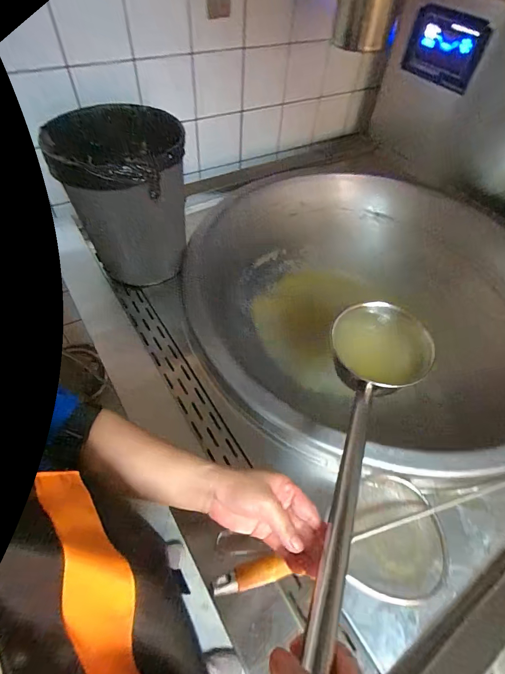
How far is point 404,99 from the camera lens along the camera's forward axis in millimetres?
1117

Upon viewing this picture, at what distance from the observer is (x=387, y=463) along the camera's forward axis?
1.704 feet

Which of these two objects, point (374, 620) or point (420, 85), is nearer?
point (374, 620)

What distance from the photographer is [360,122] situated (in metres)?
1.22

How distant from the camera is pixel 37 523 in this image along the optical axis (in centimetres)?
20.2

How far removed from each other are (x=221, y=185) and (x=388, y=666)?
39.43 inches

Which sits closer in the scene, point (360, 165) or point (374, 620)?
point (374, 620)

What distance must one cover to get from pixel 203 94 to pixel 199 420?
31.91 inches

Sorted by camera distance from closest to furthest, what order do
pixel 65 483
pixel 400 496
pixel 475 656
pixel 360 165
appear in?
pixel 65 483 → pixel 475 656 → pixel 400 496 → pixel 360 165

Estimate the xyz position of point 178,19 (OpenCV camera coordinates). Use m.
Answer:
(-0.154, -0.661, 0.711)

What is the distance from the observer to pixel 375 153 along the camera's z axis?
110.9cm

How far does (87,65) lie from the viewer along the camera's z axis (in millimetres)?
694

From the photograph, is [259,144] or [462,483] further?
[259,144]

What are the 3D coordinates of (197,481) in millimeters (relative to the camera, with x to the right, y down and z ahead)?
(-54, 142, 337)

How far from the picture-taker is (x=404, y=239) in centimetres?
103.2

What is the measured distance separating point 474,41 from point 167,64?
77.9cm

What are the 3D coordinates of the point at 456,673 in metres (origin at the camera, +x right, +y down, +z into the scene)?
(0.232, 0.383, 0.389)

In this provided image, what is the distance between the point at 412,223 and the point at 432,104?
1.459ft

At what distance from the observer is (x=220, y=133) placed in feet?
3.41

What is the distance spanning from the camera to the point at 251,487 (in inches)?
12.99

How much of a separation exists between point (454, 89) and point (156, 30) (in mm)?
885

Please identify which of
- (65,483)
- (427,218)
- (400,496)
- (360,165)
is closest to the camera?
(65,483)

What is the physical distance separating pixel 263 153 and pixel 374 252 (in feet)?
1.60
